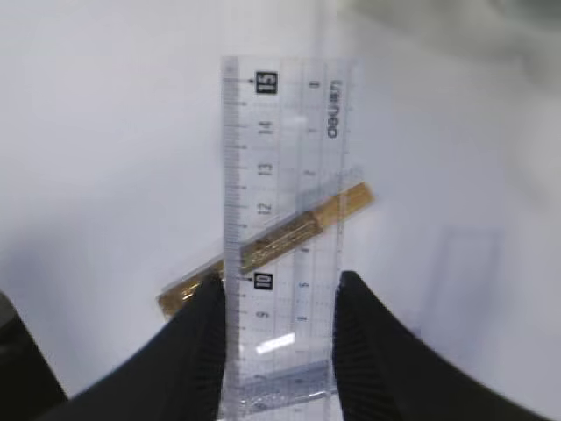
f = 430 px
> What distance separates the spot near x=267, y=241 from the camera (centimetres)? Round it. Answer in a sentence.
In camera coordinates, the spot near x=267, y=241 has a depth of 11 cm.
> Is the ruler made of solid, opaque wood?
No, the ruler is see-through.
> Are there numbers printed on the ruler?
Yes, along its edges.
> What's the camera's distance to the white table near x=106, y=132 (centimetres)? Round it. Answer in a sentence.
Measured from the camera, the white table near x=106, y=132 is 24 cm away.
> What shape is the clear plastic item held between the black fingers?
It is a long, flat rectangle.
